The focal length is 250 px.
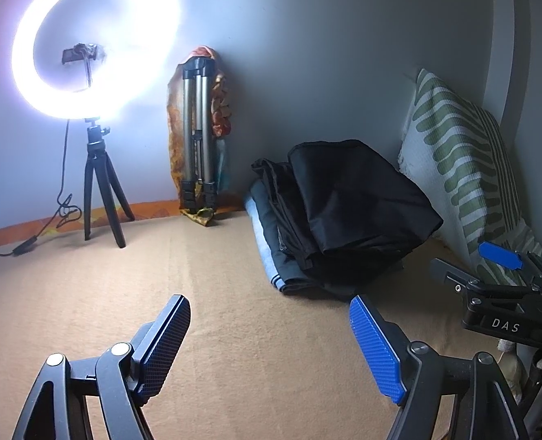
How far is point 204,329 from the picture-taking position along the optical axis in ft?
0.906

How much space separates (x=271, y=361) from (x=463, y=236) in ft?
1.788

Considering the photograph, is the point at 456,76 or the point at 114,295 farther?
the point at 456,76

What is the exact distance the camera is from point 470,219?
1.525 feet

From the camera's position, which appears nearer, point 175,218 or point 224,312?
point 224,312

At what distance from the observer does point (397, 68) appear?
526 millimetres

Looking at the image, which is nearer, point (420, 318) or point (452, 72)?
point (420, 318)

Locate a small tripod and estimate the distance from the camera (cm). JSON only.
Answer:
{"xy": [107, 194], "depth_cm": 34.1}

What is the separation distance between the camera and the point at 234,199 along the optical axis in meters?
0.550

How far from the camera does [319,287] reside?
32.9 centimetres

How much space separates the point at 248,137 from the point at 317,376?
18.26 inches

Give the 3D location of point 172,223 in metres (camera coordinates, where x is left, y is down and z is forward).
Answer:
(0.188, 0.005, 0.449)

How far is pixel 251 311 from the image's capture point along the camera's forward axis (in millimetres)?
310

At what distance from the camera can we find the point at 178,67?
0.352 meters

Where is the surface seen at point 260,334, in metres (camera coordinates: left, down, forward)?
(0.012, 0.140, 0.282)

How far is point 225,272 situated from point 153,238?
0.152 metres

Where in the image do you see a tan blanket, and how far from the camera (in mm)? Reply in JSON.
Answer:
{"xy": [214, 306], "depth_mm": 308}

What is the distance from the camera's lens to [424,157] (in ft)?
1.809

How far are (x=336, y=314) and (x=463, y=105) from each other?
0.692m

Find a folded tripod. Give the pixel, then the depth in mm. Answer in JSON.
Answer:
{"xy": [197, 139], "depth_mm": 420}
